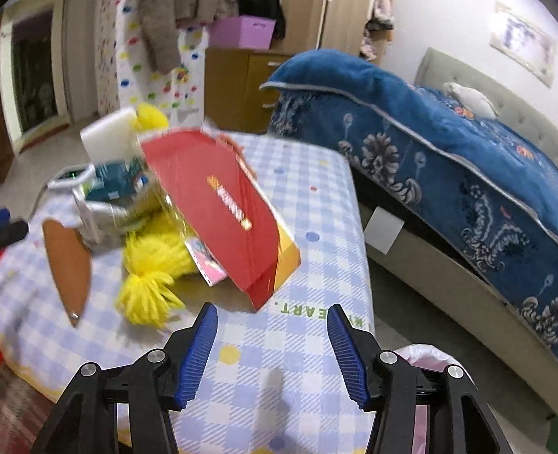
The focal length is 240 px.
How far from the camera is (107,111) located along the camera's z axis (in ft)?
4.279

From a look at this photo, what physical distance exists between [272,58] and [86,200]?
4.703ft

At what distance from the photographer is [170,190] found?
16.1 centimetres

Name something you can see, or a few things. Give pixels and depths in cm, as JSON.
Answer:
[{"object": "pink-lined trash bin", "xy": [430, 360], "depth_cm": 30.7}, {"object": "red box", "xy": [221, 210], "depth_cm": 18.0}, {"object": "blue-covered bed", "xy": [465, 170], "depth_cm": 35.5}]

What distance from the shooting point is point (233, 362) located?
5.78 inches

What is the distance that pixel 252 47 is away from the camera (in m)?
1.183

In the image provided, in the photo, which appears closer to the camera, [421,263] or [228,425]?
[228,425]

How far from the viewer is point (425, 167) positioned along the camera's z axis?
414mm

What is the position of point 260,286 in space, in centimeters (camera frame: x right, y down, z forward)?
(-1.4, 4.5, 18.2)

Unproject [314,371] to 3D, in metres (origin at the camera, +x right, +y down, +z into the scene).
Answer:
(0.026, 0.102, 0.150)

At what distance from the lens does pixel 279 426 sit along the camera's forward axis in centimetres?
11.6

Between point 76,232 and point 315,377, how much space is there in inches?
10.72

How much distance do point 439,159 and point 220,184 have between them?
1.374 feet

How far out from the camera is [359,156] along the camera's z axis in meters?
0.522

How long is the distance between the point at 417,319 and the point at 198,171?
0.789 m

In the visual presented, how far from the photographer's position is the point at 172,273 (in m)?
0.149

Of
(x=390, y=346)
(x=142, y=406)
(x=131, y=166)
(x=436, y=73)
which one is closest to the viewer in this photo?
(x=142, y=406)

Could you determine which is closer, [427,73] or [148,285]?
[148,285]
